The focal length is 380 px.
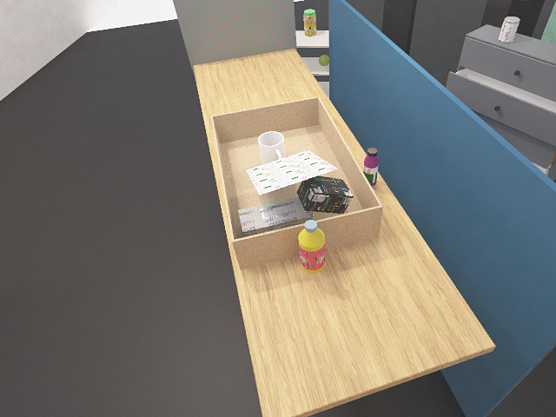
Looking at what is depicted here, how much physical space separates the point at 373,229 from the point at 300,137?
0.540 m

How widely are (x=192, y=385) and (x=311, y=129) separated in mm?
1222

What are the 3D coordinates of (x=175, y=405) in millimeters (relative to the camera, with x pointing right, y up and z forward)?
(-434, -838, 1654)

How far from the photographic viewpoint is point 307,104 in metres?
1.401

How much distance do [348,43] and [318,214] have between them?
1025 mm

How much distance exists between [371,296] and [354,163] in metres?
0.401

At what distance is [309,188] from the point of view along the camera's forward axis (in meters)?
1.000

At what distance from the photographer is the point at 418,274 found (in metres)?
0.956

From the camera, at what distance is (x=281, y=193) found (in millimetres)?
1221

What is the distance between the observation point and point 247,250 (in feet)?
3.216

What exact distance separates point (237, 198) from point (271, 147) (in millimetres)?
197

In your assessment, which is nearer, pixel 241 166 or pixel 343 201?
pixel 343 201

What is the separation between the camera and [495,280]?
1065 millimetres

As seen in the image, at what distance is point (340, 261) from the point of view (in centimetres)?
101.3

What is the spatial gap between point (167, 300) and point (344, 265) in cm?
131.0

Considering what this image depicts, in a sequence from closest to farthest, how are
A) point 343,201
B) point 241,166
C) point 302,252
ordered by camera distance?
point 302,252, point 343,201, point 241,166

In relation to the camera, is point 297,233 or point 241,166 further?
point 241,166

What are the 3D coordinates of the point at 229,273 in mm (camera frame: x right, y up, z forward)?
(-260, -355, 2101)

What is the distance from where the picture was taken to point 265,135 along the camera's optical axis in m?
1.278

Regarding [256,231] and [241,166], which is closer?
[256,231]

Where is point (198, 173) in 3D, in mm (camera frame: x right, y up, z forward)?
(-556, 249, 2733)

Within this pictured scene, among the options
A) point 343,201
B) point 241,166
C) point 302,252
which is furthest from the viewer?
point 241,166

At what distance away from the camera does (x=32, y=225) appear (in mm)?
2530
